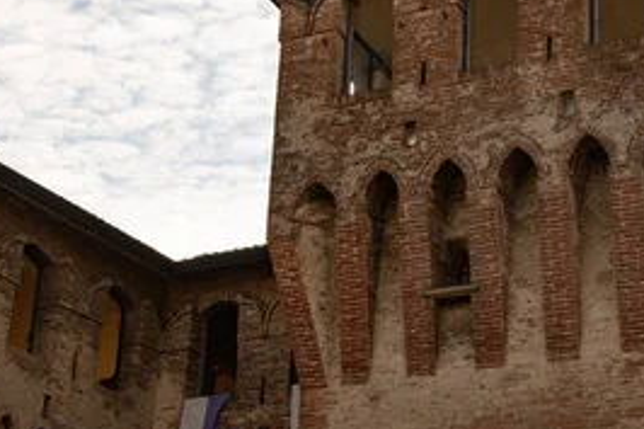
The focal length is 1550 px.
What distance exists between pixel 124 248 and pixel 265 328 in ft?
7.44

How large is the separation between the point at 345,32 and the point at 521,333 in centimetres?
482

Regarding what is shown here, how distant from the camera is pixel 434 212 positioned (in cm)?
1784

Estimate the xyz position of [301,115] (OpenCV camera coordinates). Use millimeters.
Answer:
(-251, -1225, 19179)

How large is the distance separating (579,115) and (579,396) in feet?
10.3

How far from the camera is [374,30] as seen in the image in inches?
799

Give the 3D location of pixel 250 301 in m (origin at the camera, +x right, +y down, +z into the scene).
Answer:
(-1.00, 1.23, 21.99)

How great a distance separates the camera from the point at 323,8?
64.6 feet

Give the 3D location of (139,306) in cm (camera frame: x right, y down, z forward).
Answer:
(-259, 131, 2229)

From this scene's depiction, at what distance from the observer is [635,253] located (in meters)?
16.4

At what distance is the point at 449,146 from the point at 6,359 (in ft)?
20.7

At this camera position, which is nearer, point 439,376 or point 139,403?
point 439,376

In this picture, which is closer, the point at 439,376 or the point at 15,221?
the point at 439,376

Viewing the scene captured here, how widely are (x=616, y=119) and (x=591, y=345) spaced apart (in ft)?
8.21

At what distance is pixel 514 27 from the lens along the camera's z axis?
776 inches

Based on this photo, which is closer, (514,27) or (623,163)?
(623,163)

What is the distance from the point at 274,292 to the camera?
71.7 feet

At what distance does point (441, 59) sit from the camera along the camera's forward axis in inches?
726

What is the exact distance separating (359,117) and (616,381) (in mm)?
4698

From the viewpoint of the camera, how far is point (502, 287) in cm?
1705

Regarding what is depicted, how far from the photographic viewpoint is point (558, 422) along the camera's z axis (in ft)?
53.6
